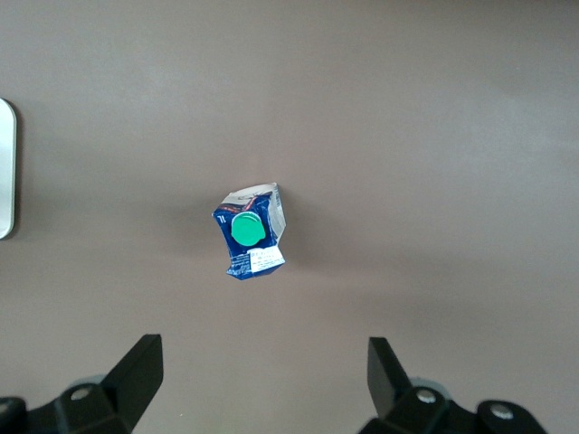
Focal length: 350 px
So how far away from us is pixel (355,209) in this picture? Use metres.
Roughly 0.55 meters.
I'd like to know how much farther the light milk near (251,233) is than pixel (482,404) from where the camera is. Use metres.
Roughly 0.25 meters farther from the camera.
